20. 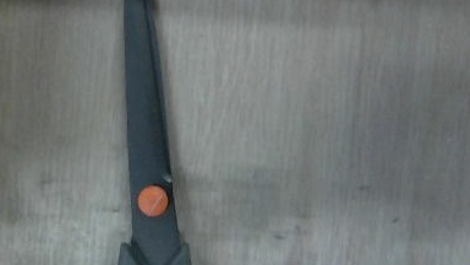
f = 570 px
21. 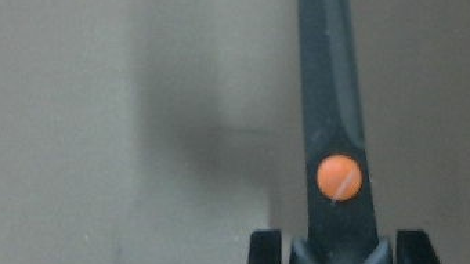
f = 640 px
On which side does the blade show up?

right

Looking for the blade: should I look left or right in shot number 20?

left

